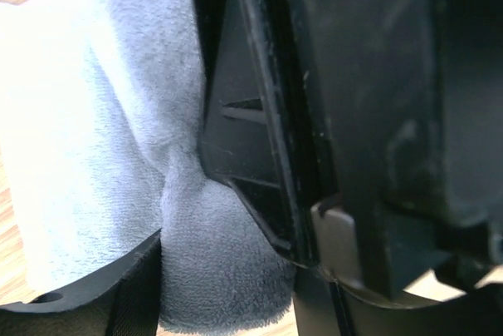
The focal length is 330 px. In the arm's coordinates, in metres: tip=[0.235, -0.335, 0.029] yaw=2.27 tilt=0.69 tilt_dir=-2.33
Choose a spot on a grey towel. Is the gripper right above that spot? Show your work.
Grey towel: at (90, 82)
Going straight down, the gripper lands at: (230, 240)
Offset right in the image ≈ -0.066 m
Offset up in the image ≈ 0.071 m
Image right, in the arm's axes = (cos(yaw), sin(yaw)) = (cos(2.27), sin(2.27)) = (-0.644, 0.765)
Image up, in the arm's axes = (-sin(yaw), cos(yaw)) = (-0.765, -0.644)
Move = offset right × image right + offset up × image up = -0.066 × (-0.644, 0.765) + 0.071 × (-0.765, -0.644) = (-0.012, -0.096) m
Target = tip + move = (0.235, -0.335) + (-0.012, -0.096) = (0.223, -0.431) m
Distance to move = √((-0.012)² + (-0.096)²) = 0.097 m
Lined up (within 0.02 m)? 0.097 ≥ 0.02, so no
